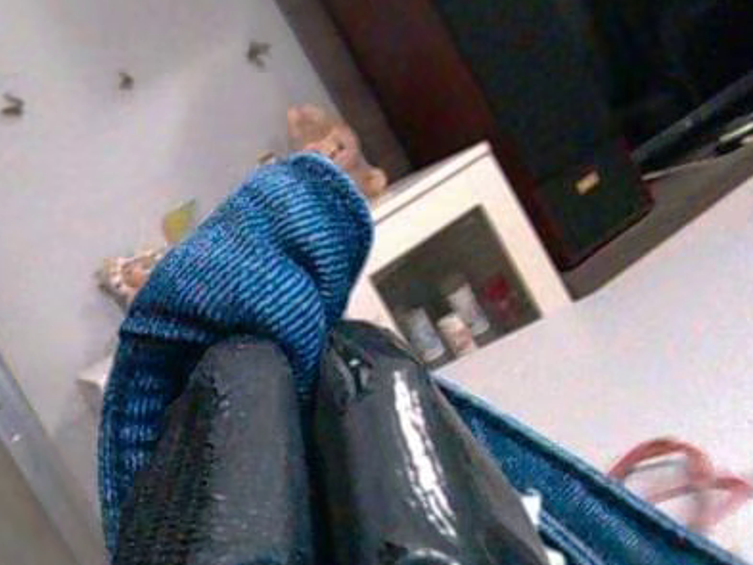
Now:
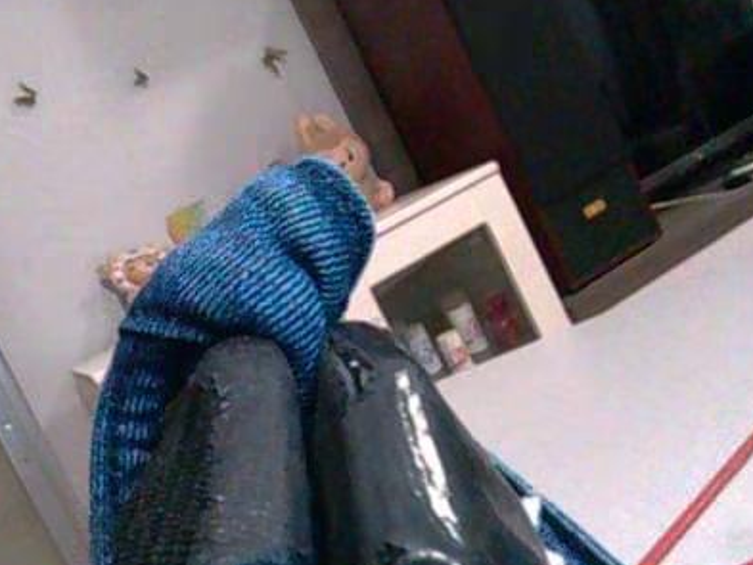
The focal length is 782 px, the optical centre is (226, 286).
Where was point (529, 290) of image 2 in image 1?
[528, 268]
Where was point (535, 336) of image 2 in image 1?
[536, 315]
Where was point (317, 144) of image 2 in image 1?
[306, 136]
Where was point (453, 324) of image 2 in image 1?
[453, 307]
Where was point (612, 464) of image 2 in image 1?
[622, 440]
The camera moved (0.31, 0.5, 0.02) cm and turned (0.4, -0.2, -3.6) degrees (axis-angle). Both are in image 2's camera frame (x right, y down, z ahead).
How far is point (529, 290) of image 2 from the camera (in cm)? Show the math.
Same point in image 1: (528, 268)
Lens distortion: small
With the camera's turn undone = (528, 268) rotated by (-0.4, 0.2, 3.6) degrees = (531, 293)
Parallax in y = 293 - 290 = 3 px, too small to triangulate
Depth ≈ 123.5 cm
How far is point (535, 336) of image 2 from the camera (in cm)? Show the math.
Same point in image 1: (536, 315)
Lens distortion: small
With the camera's turn undone = (536, 315) rotated by (-0.4, 0.2, 3.6) degrees = (537, 340)
Parallax in y = 340 - 336 = 4 px, too small to triangulate
Depth ≈ 123.6 cm
